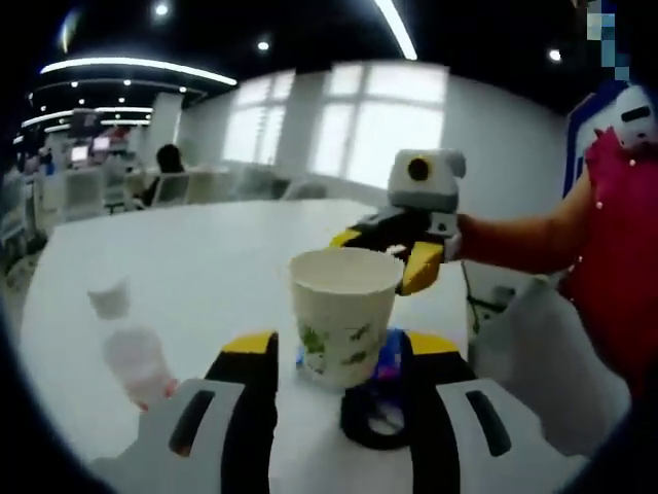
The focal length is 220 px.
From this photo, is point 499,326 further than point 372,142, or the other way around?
point 372,142

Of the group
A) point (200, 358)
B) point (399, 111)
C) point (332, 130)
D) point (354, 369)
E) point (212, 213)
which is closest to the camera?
point (354, 369)

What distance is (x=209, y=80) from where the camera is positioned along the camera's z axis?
10.568 feet

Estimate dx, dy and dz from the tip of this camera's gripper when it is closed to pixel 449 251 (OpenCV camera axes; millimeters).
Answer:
(91, -43, 32)

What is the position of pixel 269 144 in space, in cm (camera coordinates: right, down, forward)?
(-110.9, -159.3, 320.4)

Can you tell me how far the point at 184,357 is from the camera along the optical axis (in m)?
0.203

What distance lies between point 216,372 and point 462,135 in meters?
2.692

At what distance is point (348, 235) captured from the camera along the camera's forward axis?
0.587 feet

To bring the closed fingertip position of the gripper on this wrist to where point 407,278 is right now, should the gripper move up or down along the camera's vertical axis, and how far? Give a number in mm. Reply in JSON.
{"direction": "up", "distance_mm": 30}

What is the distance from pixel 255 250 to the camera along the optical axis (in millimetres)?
585

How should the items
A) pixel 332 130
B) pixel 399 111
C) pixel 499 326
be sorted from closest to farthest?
pixel 499 326
pixel 399 111
pixel 332 130

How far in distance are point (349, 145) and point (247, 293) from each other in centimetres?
264.1

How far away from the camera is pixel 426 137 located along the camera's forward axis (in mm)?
2174

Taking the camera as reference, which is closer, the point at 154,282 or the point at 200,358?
the point at 200,358

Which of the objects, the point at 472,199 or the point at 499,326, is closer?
the point at 499,326

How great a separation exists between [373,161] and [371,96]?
91.1 cm

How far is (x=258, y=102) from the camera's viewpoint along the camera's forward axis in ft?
10.459

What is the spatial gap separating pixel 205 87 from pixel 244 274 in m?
5.525

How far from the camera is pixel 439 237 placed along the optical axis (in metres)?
0.158

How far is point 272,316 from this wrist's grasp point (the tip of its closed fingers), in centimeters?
25.7

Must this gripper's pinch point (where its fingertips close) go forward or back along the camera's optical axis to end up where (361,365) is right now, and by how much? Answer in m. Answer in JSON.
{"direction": "back", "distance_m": 0.025}

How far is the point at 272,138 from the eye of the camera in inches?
124.33

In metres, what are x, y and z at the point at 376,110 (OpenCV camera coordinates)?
(0.495, -1.656, 2.368)

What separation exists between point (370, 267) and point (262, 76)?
14.938ft

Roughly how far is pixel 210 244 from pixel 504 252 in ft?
2.239

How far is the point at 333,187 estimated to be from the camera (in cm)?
284.1

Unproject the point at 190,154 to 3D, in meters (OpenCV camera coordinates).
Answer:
(-3.763, -2.229, 4.335)
